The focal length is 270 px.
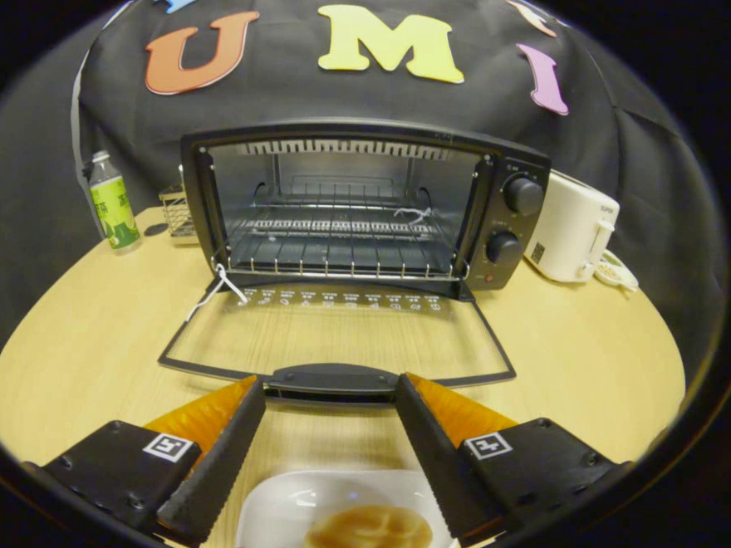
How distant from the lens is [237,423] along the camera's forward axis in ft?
0.29

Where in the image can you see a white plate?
[282, 512]

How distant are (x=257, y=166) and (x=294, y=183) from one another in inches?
3.77

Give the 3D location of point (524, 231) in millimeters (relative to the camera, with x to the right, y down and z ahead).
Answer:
(162, -50, 238)

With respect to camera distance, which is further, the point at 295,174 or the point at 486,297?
the point at 295,174

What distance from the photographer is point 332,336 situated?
0.776 ft

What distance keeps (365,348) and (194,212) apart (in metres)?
0.21

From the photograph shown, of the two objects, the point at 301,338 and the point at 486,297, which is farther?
the point at 486,297

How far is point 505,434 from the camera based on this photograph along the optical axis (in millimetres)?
70

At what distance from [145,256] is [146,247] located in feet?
0.13

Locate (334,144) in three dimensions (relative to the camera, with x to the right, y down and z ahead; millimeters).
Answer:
(-20, -113, 183)

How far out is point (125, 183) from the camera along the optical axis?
469mm

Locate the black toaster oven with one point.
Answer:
[365,209]

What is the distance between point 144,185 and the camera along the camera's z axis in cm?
48.8

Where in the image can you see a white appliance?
(569, 230)

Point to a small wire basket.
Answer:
(177, 214)

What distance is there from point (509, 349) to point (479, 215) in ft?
0.50

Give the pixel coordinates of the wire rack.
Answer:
(342, 256)

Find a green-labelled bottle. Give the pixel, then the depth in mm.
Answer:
(112, 202), 265 mm

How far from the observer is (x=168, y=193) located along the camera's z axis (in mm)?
294

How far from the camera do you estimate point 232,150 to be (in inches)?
7.19

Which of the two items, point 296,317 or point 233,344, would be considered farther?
point 296,317

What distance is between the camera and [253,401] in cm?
11.4
